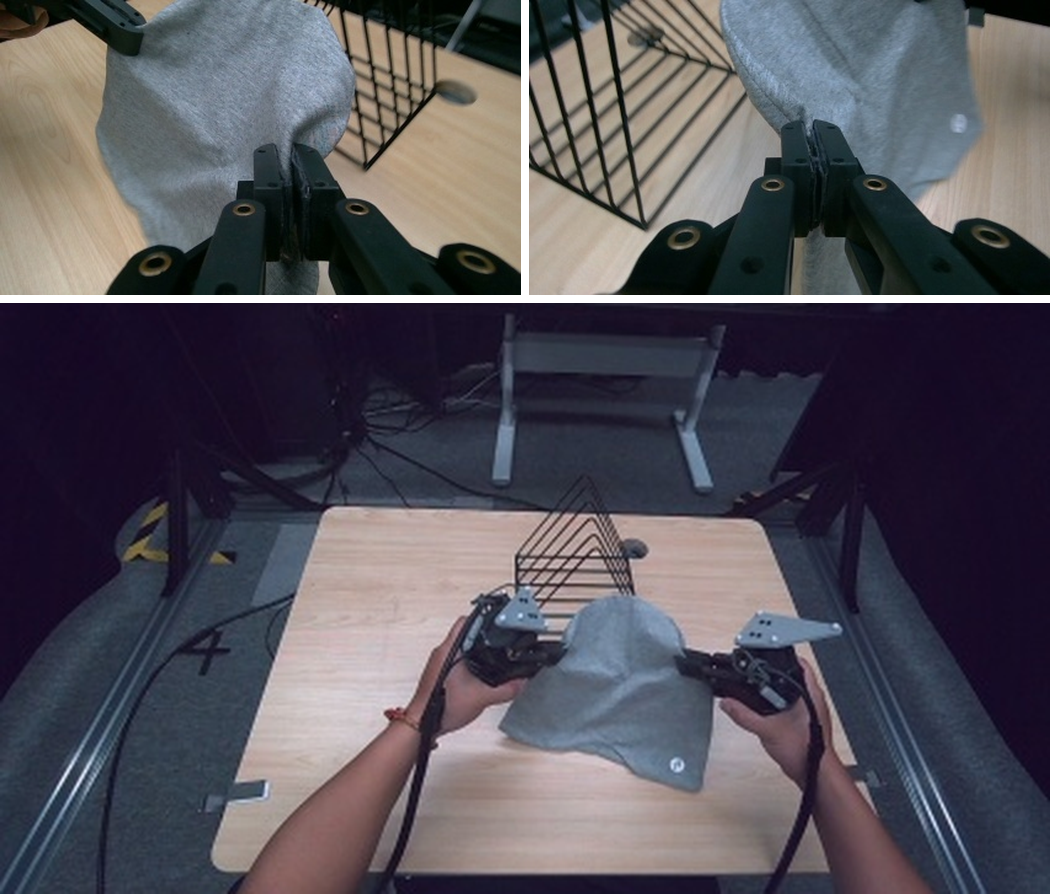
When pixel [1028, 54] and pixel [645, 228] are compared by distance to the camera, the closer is pixel [645, 228].
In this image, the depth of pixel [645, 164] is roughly 24.7 cm.
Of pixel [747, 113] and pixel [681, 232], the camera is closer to pixel [681, 232].
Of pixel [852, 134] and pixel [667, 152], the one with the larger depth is pixel [667, 152].
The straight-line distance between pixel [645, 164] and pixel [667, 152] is 2.2 cm.
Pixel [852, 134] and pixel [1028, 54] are 34.3 cm apart.
